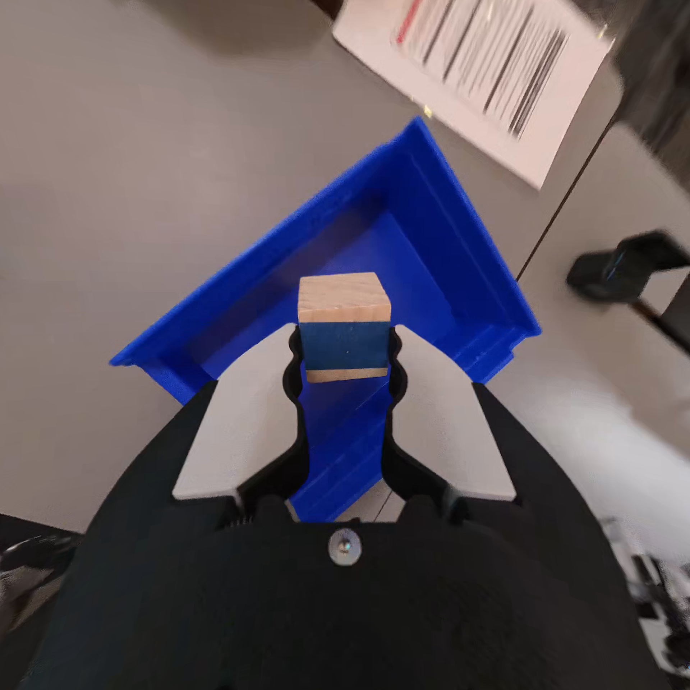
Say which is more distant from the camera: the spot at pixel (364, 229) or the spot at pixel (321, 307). The spot at pixel (364, 229)
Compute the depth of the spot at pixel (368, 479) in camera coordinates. 10.2 inches
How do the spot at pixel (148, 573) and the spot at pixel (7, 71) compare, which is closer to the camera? The spot at pixel (148, 573)
